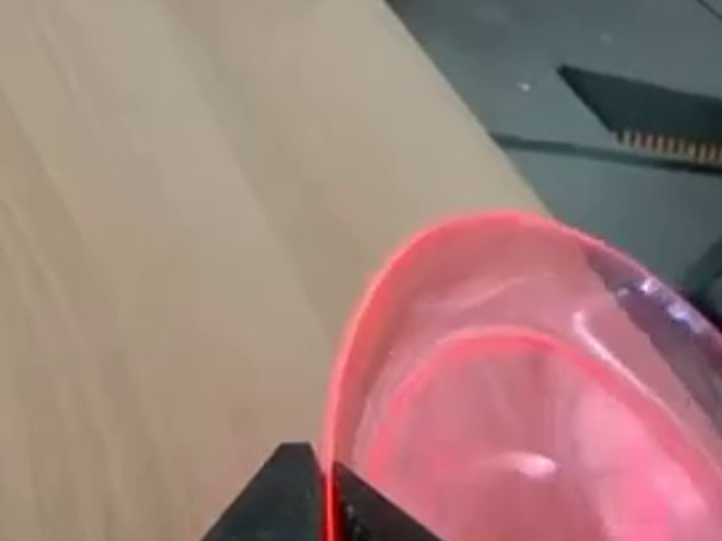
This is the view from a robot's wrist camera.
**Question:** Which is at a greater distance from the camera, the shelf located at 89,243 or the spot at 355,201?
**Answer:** spot at 355,201

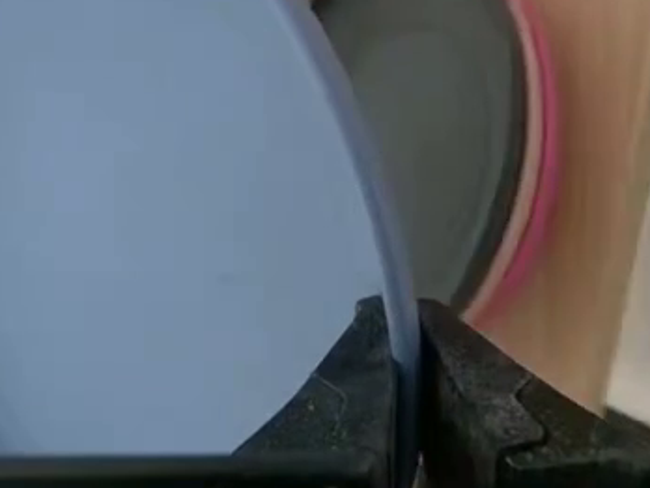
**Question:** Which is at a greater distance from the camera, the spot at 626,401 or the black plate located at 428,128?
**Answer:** spot at 626,401

